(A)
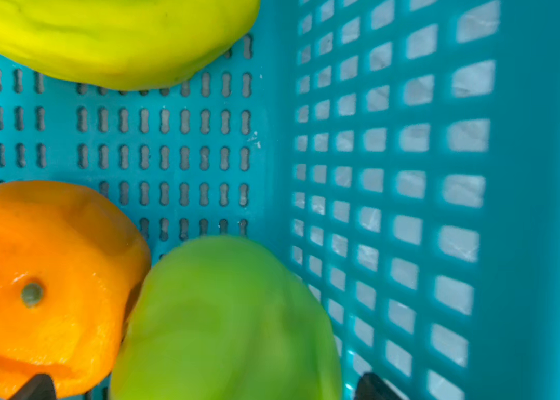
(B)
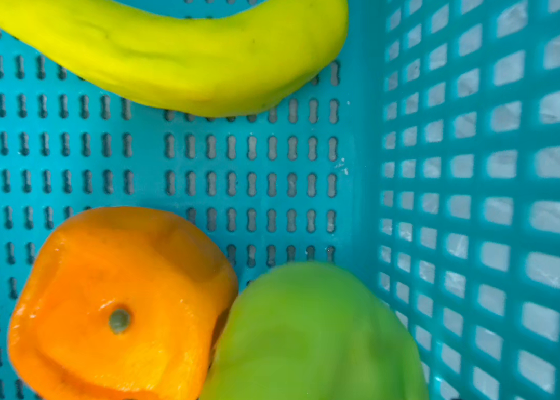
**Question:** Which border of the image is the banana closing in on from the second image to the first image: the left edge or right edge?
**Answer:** Left edge

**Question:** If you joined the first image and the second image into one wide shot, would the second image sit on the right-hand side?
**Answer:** No

